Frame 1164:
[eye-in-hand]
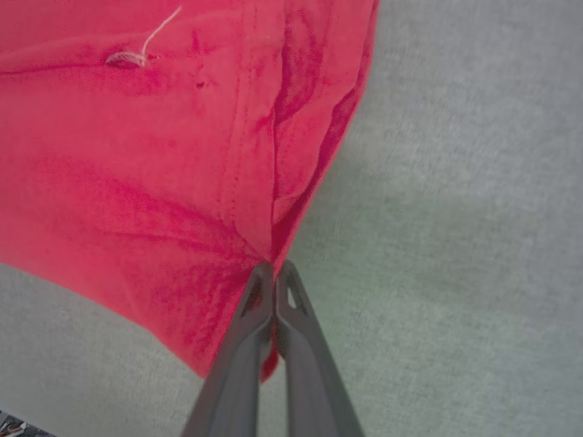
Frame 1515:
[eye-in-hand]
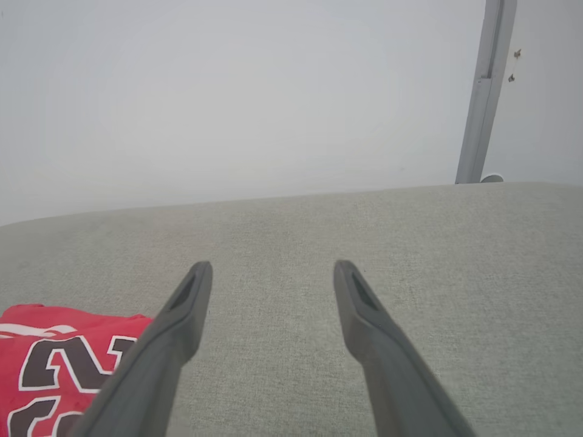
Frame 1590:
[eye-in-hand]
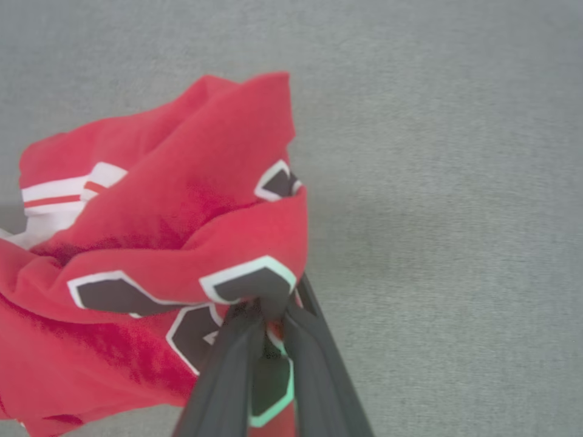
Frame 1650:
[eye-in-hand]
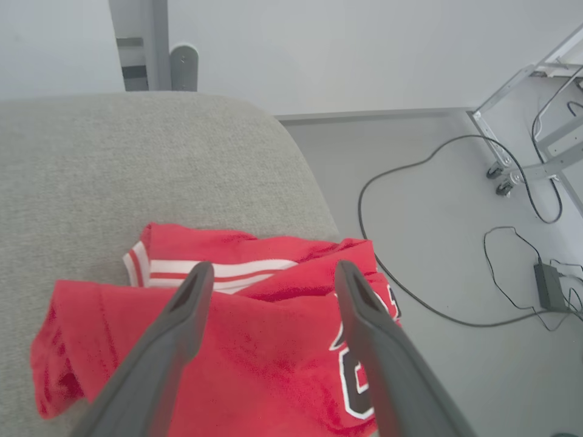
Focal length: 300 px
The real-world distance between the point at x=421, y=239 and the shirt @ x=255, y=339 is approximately 733 millimeters.
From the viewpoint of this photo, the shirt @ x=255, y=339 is 173 millimeters away.
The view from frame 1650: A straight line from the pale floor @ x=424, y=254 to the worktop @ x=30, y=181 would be 803 millimeters long.
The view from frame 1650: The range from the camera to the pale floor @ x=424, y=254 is 795 millimeters.
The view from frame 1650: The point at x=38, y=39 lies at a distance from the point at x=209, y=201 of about 305 millimeters.
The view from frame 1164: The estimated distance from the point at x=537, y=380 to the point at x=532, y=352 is 15 millimeters.
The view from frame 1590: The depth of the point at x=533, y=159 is 240 millimeters.
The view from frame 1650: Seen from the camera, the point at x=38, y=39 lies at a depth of 320 millimeters.
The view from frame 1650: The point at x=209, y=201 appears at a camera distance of 267 millimeters.
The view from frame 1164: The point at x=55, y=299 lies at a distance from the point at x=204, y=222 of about 111 millimeters.
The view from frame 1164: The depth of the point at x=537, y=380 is 148 millimeters.
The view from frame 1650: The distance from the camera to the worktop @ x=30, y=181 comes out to 220 millimeters.
